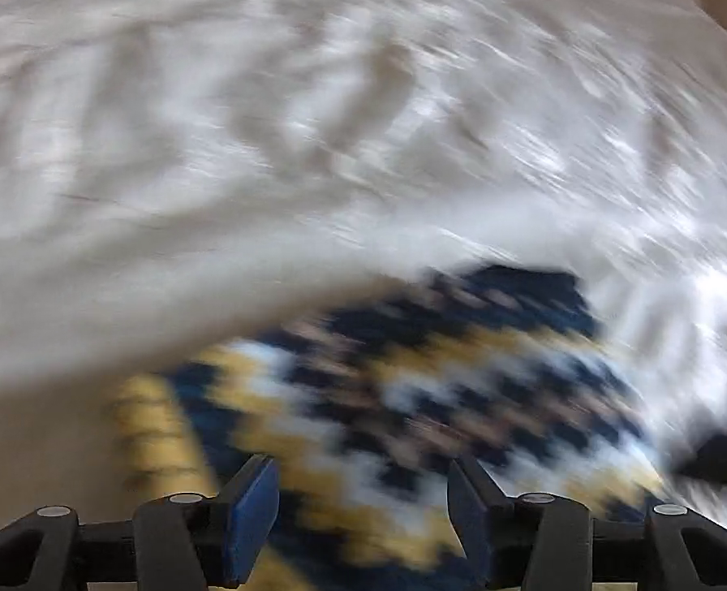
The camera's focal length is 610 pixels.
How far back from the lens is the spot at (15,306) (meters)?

Roughly 0.22 m.

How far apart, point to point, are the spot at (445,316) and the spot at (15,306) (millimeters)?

It comes to 182 mm.

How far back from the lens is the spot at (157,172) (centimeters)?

It's 29 cm away.

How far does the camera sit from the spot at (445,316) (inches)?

Somewhere near 10 in.

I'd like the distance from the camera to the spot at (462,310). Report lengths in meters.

It's roughly 0.26 m from the lens.

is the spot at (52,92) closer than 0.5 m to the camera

Yes.

